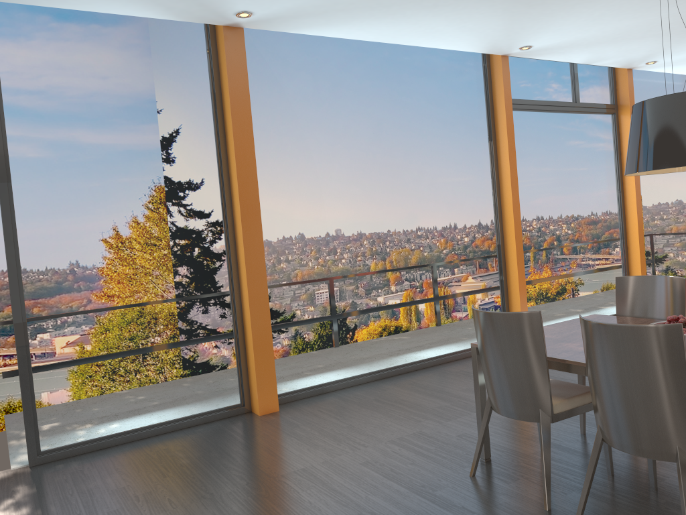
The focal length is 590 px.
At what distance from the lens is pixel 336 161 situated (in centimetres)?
547

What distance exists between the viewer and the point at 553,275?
22.9 ft

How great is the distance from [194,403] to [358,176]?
2485 millimetres

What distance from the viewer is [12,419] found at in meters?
5.39

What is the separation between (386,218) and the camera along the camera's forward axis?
576cm

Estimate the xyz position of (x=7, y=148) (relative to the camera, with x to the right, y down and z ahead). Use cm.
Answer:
(-232, -72, 410)

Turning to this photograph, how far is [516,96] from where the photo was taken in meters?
6.71

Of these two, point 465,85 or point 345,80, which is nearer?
point 345,80

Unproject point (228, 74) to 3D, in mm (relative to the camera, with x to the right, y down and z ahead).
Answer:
(-916, -1414, 4736)

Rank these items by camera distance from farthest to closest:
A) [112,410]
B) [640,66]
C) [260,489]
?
[640,66], [112,410], [260,489]

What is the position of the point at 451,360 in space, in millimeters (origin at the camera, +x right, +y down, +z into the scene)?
(1121, 1113, 6119)

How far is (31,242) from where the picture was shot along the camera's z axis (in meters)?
4.17

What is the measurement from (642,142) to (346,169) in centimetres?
301

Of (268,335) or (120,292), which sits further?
(268,335)

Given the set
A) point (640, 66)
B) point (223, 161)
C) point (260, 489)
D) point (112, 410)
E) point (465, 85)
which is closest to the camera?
point (260, 489)

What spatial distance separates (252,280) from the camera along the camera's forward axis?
15.8 feet

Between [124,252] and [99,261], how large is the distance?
187 millimetres

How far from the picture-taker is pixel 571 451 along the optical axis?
358 centimetres

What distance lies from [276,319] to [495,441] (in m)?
2.13

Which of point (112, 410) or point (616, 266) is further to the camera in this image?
point (616, 266)

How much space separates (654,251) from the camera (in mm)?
8052

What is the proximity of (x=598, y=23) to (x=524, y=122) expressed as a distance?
1449 millimetres

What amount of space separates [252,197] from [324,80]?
1385mm
